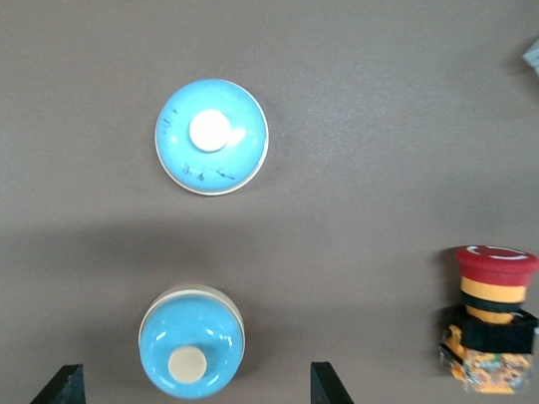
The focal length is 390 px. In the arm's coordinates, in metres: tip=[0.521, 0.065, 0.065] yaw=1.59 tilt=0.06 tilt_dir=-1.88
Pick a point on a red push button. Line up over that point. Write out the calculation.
Red push button: pixel (491, 318)
Going straight down, the gripper lands at: (205, 337)
Error right in the picture ~ 0.153 m
Error up in the picture ~ 0.007 m
Picture right, in the arm's axes = (cos(yaw), sin(yaw)) = (cos(1.59), sin(1.59)) = (-0.019, 1.000)
Picture up, in the arm's axes = (-sin(yaw), cos(yaw)) = (-1.000, -0.019)
Move = error right * picture right + error up * picture up = 0.153 * (-0.019, 1.000) + 0.007 * (-1.000, -0.019) = (-0.010, 0.153) m
New position = tip + move = (0.521, 0.065) + (-0.010, 0.153) = (0.511, 0.218) m
Length of the move = sqrt((-0.010)**2 + 0.153**2) = 0.153 m
Lined up already (within 0.02 m)? 0.153 >= 0.02, so no
